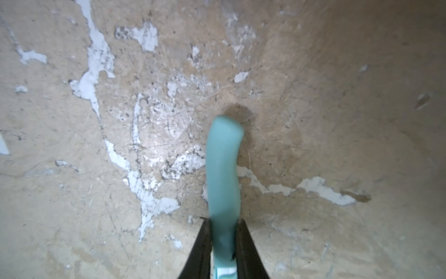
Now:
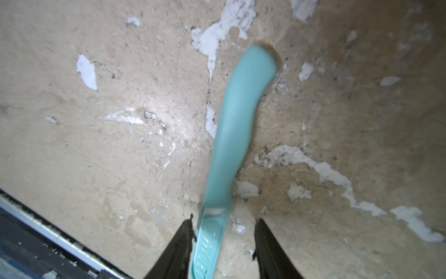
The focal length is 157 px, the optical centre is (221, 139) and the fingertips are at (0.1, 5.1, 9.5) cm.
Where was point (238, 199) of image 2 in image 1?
[164, 216]
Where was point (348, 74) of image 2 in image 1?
[205, 81]
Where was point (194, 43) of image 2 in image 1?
[75, 92]
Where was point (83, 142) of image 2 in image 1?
[11, 203]
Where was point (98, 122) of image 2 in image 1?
[19, 182]
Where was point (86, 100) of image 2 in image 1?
[3, 165]
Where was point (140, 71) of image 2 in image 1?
[40, 128]
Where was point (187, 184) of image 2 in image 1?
[114, 216]
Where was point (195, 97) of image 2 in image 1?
[93, 135]
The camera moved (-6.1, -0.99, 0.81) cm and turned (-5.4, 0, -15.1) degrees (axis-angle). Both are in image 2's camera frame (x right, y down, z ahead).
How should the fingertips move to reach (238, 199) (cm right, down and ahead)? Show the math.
Match in image 1: (164, 216)
Lens distortion: small
With the camera's turn undone = (164, 216) rotated by (5.4, 0, 15.1) degrees = (150, 182)
Parallax in x = 150 - 238 = -88 px
Pixels from centre = 150 - 221 = -71 px
Depth = (focal length × move right - pixels from centre × move ahead) / parallax = (157 × (-6.1) - (-71) × 0.81) / (-88) = (-957.7 - (-57.51)) / (-88) = -900.19 / (-88) = 10.2 cm
Right of the camera ≈ 1.1 cm
Down from the camera ≈ 3.7 cm
Offset = (right, down, depth) - fingertips = (1.1, 3.7, 10.2) - (0.1, 5.1, 9.5) = (1.0, -1.4, 0.7) cm
Between the fingers? maybe
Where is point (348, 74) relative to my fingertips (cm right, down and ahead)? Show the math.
Match in image 1: (205, 81)
Lens distortion: small
With the camera's turn undone = (205, 81) rotated by (5.4, 0, 15.1) degrees = (223, 61)
Parallax in x = 223 - 348 = -125 px
Pixels from centre = 223 - 221 = 2 px
Depth = (focal length × move right - pixels from centre × move ahead) / parallax = (157 × (-6.1) - 2 × 0.81) / (-125) = (-957.7 - 1.62) / (-125) = -959.32 / (-125) = 7.7 cm
Right of the camera ≈ 6.2 cm
Down from the camera ≈ -3.0 cm
Offset = (right, down, depth) - fingertips = (6.2, -3.0, 7.7) - (0.1, 5.1, 9.5) = (6.1, -8.1, -1.8) cm
Between the fingers? no
